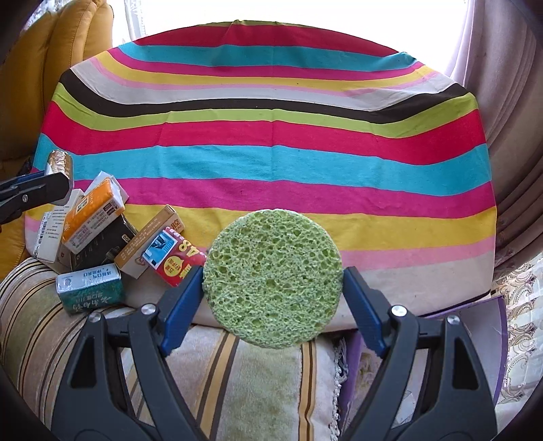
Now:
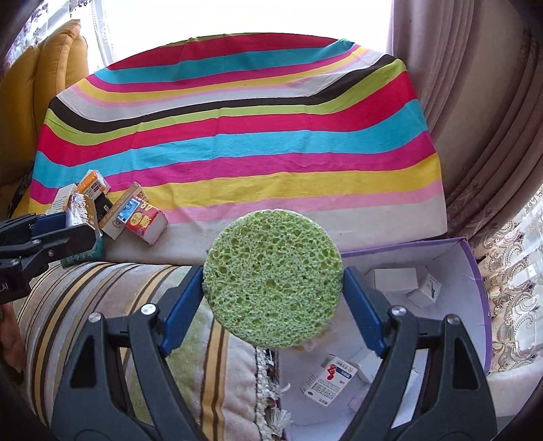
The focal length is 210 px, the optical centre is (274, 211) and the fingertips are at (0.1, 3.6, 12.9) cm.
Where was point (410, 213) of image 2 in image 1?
[467, 270]
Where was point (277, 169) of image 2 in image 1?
[354, 208]
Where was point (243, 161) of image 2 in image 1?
[313, 190]
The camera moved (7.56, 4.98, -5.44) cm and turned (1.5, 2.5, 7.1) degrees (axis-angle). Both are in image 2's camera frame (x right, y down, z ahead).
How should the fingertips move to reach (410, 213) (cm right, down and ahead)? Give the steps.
Match in image 1: (467, 270)
Lens distortion: too large to triangulate
Depth by eye: about 25.0 cm
Right of the camera: about 19.1 cm
Down from the camera: about 0.3 cm
Offset = (right, down, depth) - fingertips = (19.1, 0.3, 25.0) - (0.1, 3.6, 12.9) = (19.0, -3.3, 12.1) cm
If I closed now, would that point be between the fingertips? no
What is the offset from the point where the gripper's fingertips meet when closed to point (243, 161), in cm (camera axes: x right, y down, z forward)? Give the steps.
Match in image 1: (313, 190)
Lens distortion: small
Corrected for the turn = (313, 190) rotated by (-1.5, -2.5, -7.1) degrees = (301, 192)
Shift in x = 301 - 243 = 58 px
Pixels from centre = 301 - 274 = 27 px
Depth = (focal length * move right - pixels from centre * move ahead) / shift = (210 * 7.56 - 27 * (-5.44)) / 58 = (1587.6 - (-146.88)) / 58 = 1734.48 / 58 = 29.9 cm
Right of the camera: about -4.6 cm
Down from the camera: about -7.3 cm
Offset = (right, down, depth) - fingertips = (-4.6, -7.3, 29.9) - (0.1, 3.6, 12.9) = (-4.7, -10.9, 17.0) cm
If I closed now, would that point be between the fingertips? no
